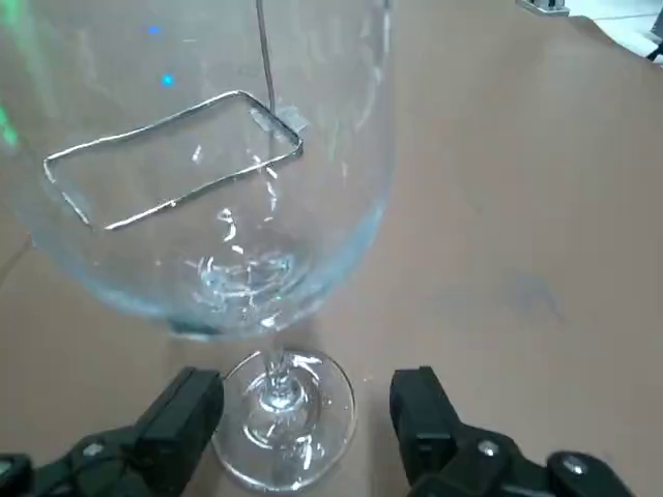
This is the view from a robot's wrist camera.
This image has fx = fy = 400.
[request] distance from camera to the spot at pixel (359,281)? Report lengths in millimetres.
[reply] 245 millimetres
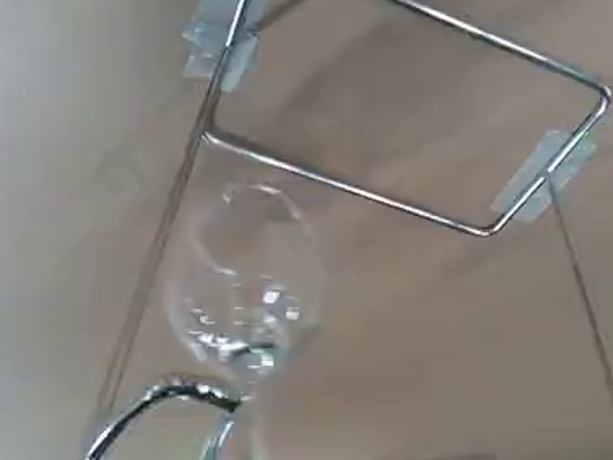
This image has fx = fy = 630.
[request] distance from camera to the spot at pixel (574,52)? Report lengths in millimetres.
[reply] 329 millimetres
